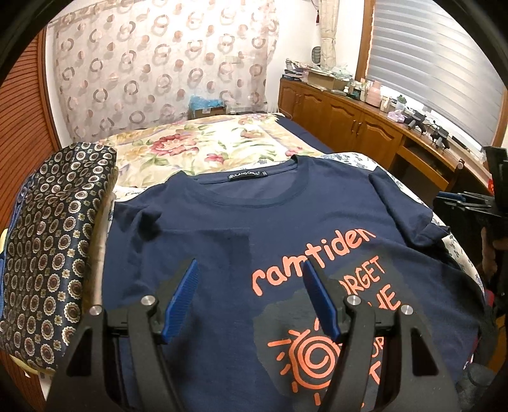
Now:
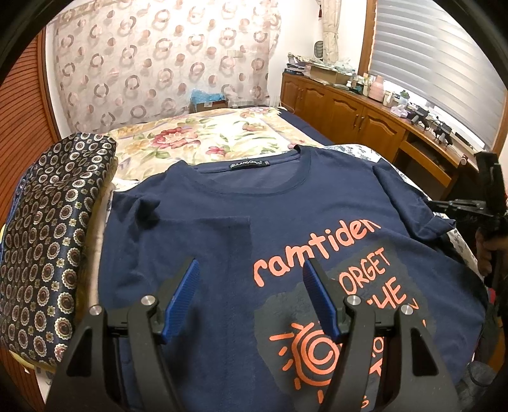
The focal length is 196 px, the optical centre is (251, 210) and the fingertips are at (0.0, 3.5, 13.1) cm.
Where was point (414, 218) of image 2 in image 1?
[411, 225]
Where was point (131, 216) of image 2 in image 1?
[134, 228]
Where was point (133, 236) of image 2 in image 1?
[136, 247]
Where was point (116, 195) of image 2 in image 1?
[117, 205]
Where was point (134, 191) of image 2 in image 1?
[135, 201]
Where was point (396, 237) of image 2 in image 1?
[391, 245]
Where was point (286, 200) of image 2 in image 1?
[284, 211]
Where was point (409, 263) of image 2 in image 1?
[405, 270]
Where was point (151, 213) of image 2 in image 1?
[153, 224]
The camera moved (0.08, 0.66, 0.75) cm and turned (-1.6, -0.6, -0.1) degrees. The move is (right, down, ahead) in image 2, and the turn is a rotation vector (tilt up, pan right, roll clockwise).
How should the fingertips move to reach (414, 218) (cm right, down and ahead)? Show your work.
In image 1: (411, 225)
Lens distortion: too large to triangulate
Estimated depth: about 22.2 cm
Right of the camera: about 25.0 cm
Down from the camera: about 1.2 cm
Offset = (right, down, depth) - fingertips = (25.0, 1.2, 22.2) - (0.0, 3.5, 13.1) = (25.0, -2.3, 9.1) cm
Between the fingers? no
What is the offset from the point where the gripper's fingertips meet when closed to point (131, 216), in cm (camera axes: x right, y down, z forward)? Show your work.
In image 1: (134, 228)
Lens distortion: too large to triangulate
Estimated depth: about 15.8 cm
Right of the camera: about -11.2 cm
Down from the camera: about 0.6 cm
Offset = (right, down, depth) - fingertips = (-11.2, 0.6, 15.8) - (0.0, 3.5, 13.1) = (-11.2, -2.9, 2.7) cm
Between the fingers? no
